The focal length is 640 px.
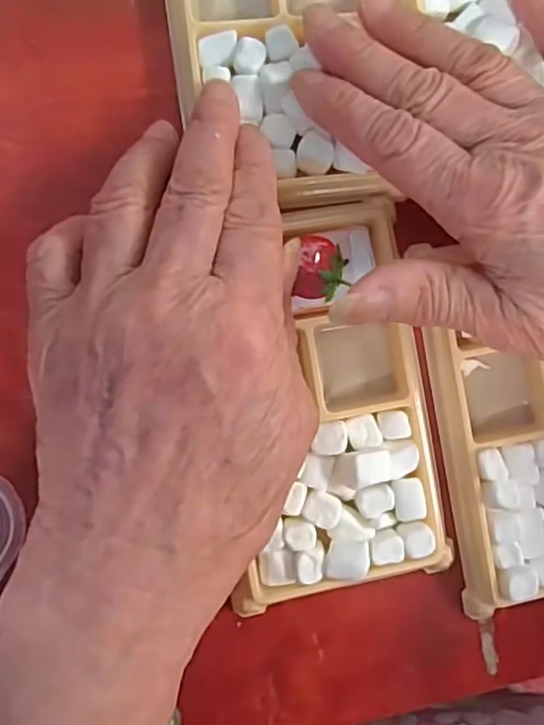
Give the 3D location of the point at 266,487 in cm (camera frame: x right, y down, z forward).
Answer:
(-0.1, 3.4, 17.8)

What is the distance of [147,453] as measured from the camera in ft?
0.56

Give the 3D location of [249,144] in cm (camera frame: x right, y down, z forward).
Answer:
(-0.7, -7.2, 20.8)

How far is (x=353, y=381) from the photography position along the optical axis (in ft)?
0.77

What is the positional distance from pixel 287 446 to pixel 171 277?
0.06 metres

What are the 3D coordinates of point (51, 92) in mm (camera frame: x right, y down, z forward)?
(-77, -95, 224)

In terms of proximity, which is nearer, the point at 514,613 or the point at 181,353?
the point at 181,353

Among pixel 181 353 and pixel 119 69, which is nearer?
pixel 181 353

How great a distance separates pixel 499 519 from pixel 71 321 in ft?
0.52

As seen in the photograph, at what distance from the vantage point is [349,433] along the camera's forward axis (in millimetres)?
226

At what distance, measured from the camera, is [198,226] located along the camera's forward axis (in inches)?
7.18

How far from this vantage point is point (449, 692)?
244 mm

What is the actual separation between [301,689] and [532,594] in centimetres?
8.9

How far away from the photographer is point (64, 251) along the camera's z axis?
193 mm

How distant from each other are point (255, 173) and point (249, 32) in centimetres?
5.6

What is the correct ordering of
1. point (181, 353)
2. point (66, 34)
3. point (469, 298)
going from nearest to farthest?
point (181, 353) < point (469, 298) < point (66, 34)

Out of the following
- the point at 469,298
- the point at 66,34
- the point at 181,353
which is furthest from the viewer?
the point at 66,34

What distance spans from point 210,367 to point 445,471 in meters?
0.12

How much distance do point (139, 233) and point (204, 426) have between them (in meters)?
0.06

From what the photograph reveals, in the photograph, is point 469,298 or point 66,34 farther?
point 66,34

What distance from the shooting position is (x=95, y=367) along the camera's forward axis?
17.3 cm

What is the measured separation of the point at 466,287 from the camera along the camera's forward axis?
0.19 metres

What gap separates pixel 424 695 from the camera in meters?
0.24
